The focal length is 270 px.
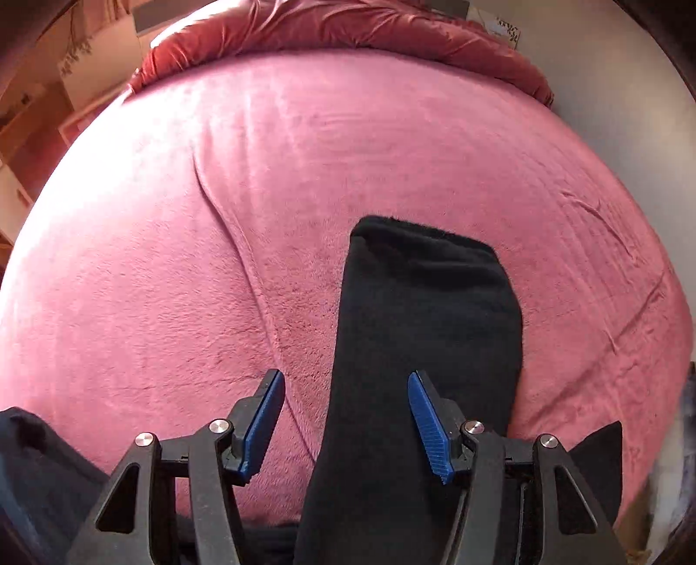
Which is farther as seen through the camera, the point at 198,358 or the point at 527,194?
the point at 527,194

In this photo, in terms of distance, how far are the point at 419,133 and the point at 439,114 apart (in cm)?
11.2

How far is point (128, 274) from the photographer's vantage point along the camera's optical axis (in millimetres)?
188

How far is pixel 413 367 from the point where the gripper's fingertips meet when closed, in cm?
5.6

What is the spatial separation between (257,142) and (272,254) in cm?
17.9

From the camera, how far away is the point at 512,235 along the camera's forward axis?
239 mm

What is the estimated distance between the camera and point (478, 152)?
30.4 cm

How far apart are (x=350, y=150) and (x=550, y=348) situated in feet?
0.97

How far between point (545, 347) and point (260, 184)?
312mm

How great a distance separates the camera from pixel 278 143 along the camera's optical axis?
270 mm

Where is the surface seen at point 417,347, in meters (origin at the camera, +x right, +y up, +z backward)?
(0.048, -0.029, -0.171)

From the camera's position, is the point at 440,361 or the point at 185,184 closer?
the point at 440,361

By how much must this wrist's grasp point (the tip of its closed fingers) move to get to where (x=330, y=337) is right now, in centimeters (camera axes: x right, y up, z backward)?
(-1.1, 1.3, -5.0)

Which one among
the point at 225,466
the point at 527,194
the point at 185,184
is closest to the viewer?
the point at 225,466

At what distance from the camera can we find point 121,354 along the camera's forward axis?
160 mm

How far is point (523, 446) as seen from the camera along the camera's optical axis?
67 millimetres

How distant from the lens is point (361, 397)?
154mm

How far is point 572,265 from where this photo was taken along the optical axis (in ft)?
0.78

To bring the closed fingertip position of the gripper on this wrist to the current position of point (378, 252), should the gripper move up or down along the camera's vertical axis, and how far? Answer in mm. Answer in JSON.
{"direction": "up", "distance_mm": 74}

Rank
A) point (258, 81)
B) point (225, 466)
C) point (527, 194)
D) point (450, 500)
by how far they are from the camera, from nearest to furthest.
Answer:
point (225, 466)
point (450, 500)
point (527, 194)
point (258, 81)

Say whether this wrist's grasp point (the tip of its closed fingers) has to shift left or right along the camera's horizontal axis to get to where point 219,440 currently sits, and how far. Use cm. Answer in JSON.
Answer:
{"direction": "left", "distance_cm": 3.9}

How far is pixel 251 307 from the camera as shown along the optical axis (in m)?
0.18

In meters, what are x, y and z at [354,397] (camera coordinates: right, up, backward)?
(0.006, -0.056, -0.154)

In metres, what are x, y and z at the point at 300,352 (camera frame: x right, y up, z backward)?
(-0.029, -0.033, -0.173)

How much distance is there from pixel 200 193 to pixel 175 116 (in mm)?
278

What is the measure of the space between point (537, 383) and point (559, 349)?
0.162ft
